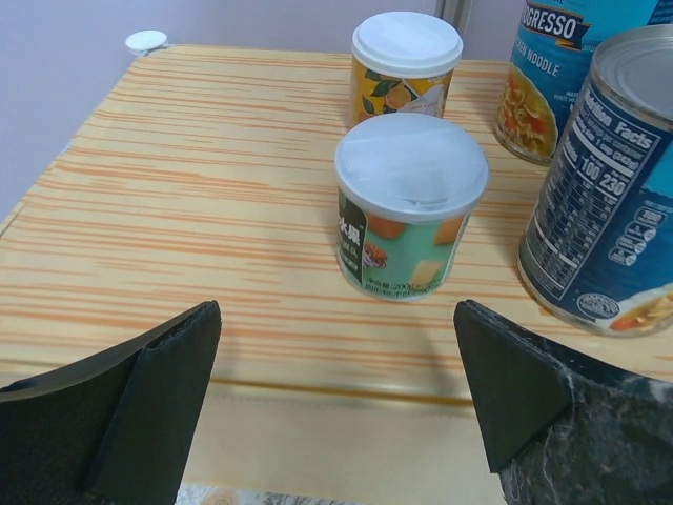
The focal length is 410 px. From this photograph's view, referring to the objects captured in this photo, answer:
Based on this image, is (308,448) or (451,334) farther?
(308,448)

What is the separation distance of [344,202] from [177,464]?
0.383 ft

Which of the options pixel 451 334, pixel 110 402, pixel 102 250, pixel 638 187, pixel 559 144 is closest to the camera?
pixel 110 402

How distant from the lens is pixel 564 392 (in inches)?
3.07

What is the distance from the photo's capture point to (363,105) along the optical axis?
26.2cm

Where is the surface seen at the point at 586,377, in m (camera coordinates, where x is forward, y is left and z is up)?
(0.078, -0.047, -0.023)

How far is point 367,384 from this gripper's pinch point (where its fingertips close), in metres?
0.054

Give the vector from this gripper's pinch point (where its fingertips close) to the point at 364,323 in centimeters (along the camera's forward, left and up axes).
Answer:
(5.5, -1.3, -1.4)

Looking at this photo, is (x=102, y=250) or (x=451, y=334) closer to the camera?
(x=451, y=334)

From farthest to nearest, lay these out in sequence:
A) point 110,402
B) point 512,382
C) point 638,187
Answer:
point 638,187 > point 512,382 > point 110,402

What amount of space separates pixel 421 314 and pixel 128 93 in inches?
11.20

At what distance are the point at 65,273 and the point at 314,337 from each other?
0.138 m

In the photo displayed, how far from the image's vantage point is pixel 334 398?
18.4 cm

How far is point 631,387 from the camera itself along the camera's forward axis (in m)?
0.071

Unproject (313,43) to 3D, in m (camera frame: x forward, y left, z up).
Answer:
(0.477, 0.031, 0.249)

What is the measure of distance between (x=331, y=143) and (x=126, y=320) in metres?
0.178

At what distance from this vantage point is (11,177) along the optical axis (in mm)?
453

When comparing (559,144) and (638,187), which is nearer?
(638,187)

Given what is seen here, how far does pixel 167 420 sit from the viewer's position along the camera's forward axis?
10.4 centimetres

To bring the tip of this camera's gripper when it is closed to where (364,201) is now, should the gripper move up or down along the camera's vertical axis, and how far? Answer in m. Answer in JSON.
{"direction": "up", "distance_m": 0.041}

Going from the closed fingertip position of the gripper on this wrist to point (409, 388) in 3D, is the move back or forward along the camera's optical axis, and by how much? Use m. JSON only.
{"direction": "forward", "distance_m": 0.034}

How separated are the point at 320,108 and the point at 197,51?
13.8cm

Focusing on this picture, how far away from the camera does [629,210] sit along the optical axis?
6.00 inches

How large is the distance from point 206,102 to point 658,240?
30.2 cm

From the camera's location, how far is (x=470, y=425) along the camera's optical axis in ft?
0.622

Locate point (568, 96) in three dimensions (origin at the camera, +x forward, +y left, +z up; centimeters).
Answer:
(24.4, -13.7, 9.6)

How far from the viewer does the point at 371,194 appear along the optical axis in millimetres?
168
